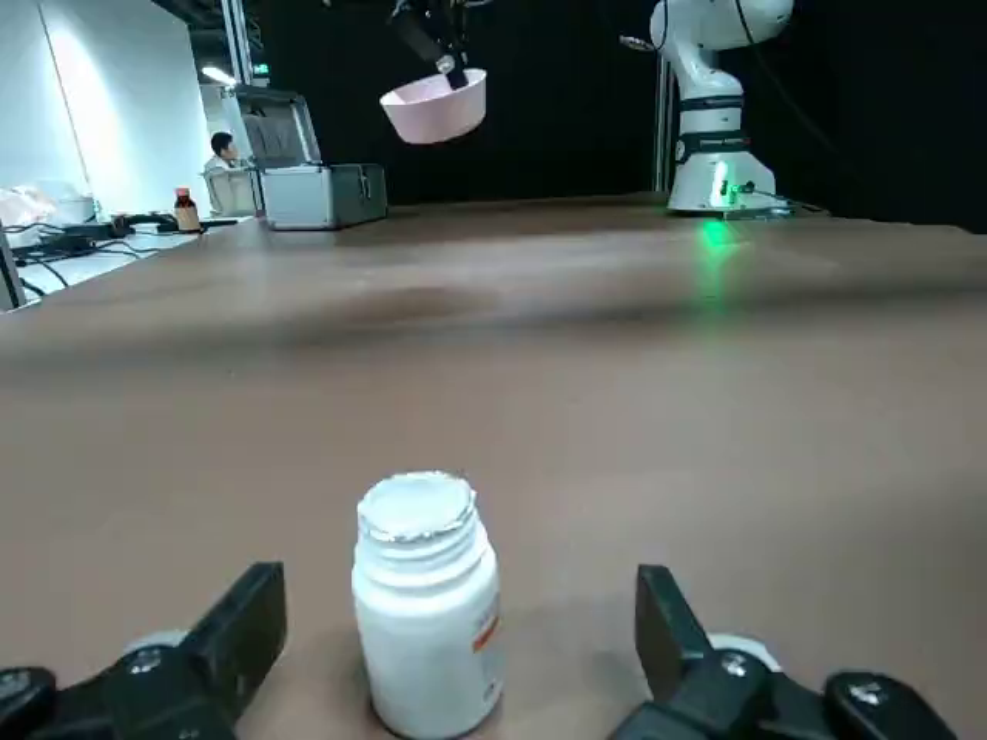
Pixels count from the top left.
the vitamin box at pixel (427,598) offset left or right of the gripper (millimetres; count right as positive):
-6
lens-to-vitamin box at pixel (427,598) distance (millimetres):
128
